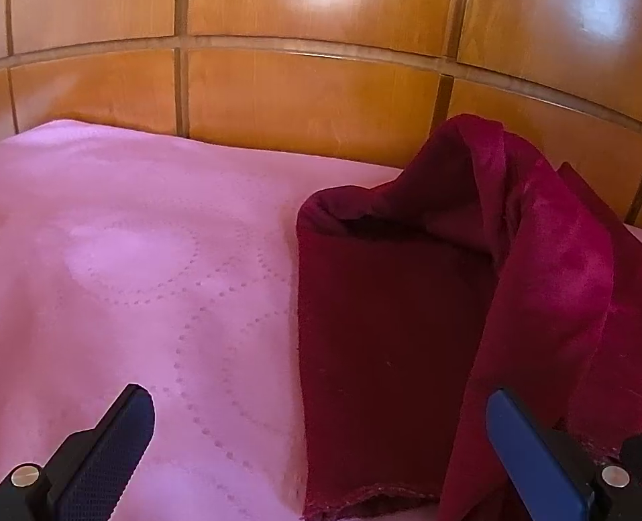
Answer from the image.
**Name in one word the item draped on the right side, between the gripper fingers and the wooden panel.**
Cloth

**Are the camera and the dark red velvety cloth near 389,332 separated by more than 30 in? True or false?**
false

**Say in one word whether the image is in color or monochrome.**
Color

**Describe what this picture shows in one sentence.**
A crumpled dark red cloth lies on a pink quilted surface in front of a glossy wooden panel, with two gripper fingers at the lower edges.

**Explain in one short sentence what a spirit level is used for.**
It shows whether a surface is perfectly horizontal or vertical.

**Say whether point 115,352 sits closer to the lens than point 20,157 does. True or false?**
true

